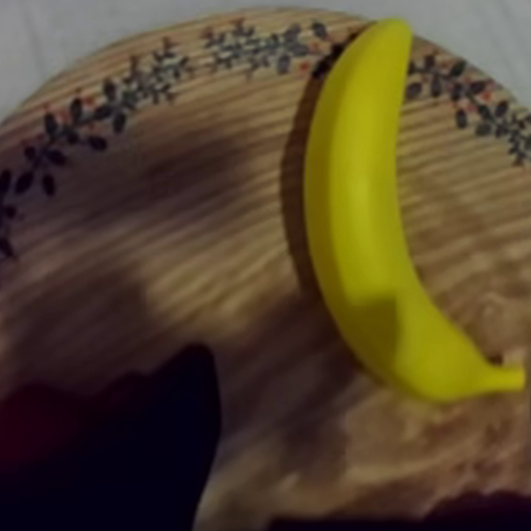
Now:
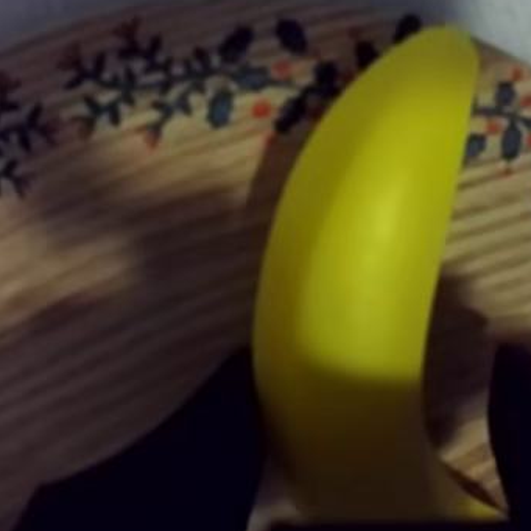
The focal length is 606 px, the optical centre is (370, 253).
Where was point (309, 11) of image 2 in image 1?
[328, 18]
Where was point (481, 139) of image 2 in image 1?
[419, 85]
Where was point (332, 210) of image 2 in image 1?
[348, 95]
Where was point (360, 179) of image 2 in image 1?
[361, 81]
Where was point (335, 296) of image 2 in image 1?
[352, 132]
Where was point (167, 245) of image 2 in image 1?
[251, 139]
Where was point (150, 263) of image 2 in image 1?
[240, 149]
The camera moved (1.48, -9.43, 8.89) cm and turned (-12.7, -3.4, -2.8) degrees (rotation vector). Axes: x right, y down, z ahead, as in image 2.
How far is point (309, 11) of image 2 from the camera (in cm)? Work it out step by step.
Match in image 1: (328, 18)
Lens distortion: too large to triangulate
Depth ≈ 11.8 cm
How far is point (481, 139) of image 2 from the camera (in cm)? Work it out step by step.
Match in image 1: (419, 85)
Lens distortion: too large to triangulate
Depth ≈ 13.1 cm
